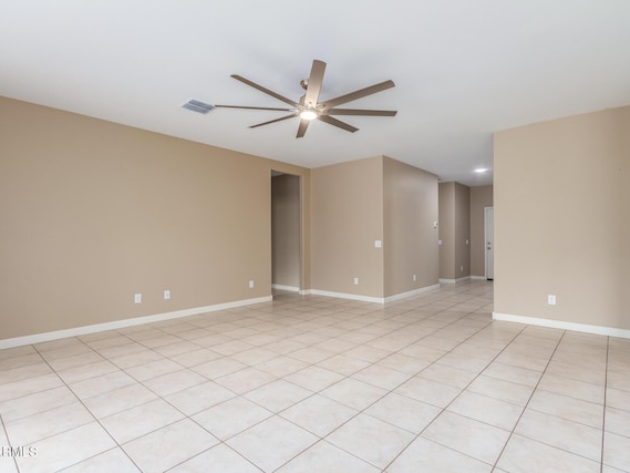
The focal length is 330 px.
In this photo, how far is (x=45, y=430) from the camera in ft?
6.45

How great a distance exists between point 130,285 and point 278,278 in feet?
12.3

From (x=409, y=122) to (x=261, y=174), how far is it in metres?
2.84

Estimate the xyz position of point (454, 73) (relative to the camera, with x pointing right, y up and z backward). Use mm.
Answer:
(1267, 1480, -3011)

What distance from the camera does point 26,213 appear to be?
3.60 meters

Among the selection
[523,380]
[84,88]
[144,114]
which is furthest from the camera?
[144,114]

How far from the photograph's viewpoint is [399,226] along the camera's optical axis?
6.31 meters

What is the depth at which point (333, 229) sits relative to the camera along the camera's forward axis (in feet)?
21.7

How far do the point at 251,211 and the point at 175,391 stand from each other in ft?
12.4

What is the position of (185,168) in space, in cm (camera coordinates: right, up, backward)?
(-195, 102, -496)

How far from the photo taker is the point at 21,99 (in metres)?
3.56

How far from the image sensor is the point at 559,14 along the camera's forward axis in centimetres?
222

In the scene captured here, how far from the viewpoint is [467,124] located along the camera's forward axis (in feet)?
14.2

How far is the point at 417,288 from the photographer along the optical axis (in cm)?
686

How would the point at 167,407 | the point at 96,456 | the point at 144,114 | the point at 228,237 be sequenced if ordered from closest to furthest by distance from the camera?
the point at 96,456
the point at 167,407
the point at 144,114
the point at 228,237

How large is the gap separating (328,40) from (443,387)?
277 centimetres

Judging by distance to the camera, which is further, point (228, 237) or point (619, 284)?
point (228, 237)

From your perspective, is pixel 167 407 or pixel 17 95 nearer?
pixel 167 407

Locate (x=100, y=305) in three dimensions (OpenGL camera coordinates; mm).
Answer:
(-2685, -857, -4115)

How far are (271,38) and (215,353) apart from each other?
2.86 m

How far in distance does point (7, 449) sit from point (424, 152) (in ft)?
19.4

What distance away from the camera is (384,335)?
3.94m
